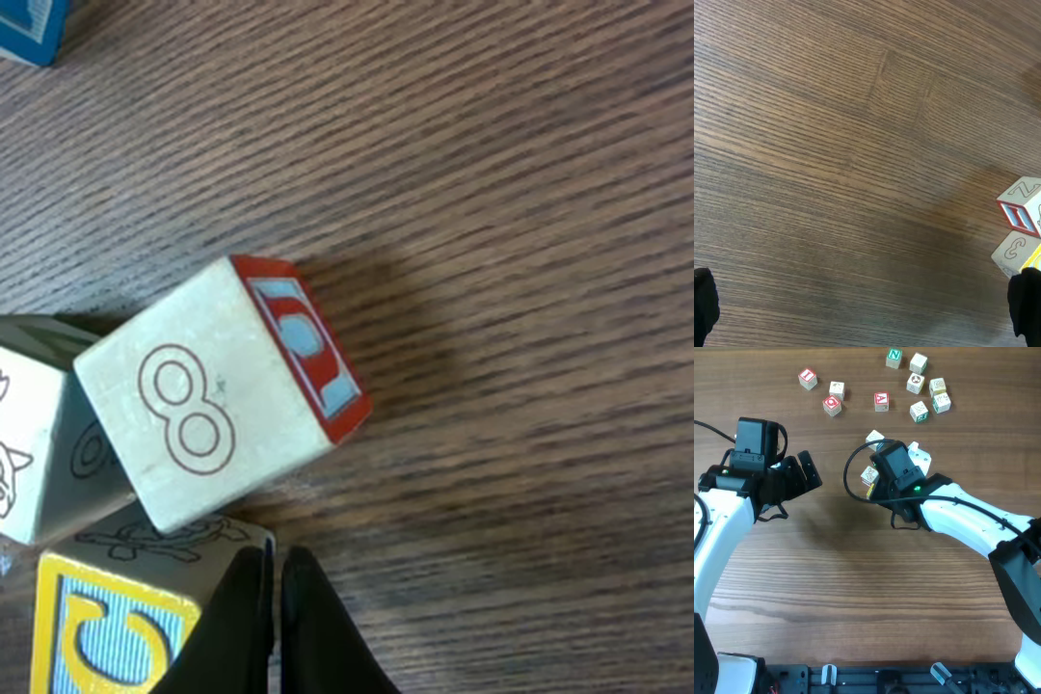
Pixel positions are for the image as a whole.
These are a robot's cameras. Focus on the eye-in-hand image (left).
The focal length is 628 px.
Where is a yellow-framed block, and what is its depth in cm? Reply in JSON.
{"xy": [113, 637], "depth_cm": 9.5}
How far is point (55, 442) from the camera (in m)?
0.10
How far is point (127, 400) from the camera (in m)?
0.09
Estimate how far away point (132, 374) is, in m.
0.09
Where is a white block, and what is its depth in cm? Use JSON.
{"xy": [185, 403], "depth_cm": 8.7}
